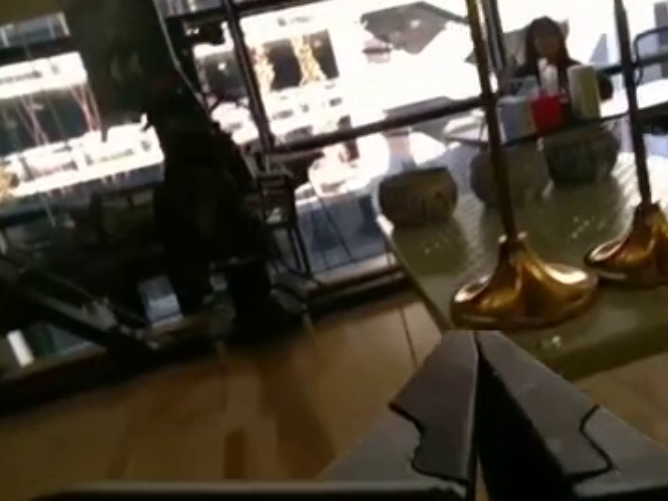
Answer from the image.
Prompt: Quick one: depth of the surface at (433, 245)?
Response: 1.3 ft

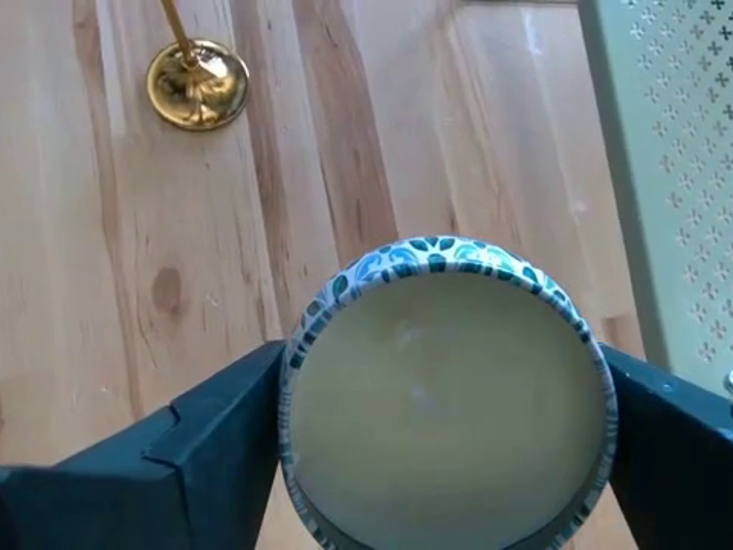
Prompt: Quick one: depth of the surface at (504, 488)?
Response: 0.3 ft

